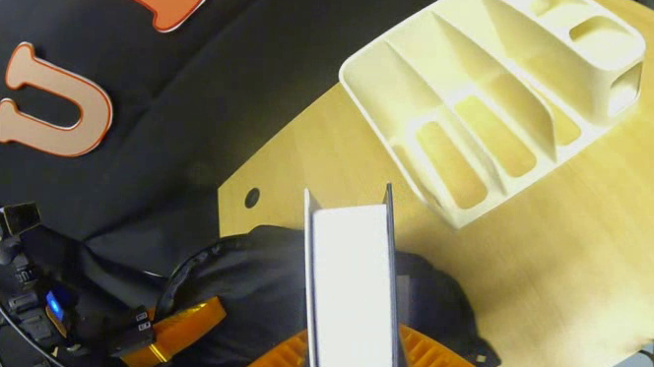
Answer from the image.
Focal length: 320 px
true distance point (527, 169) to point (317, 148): 41.8 centimeters
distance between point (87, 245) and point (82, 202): 22.5 centimeters
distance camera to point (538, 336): 25.8 centimeters
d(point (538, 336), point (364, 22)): 66.2 centimeters
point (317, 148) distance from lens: 65.9 centimeters
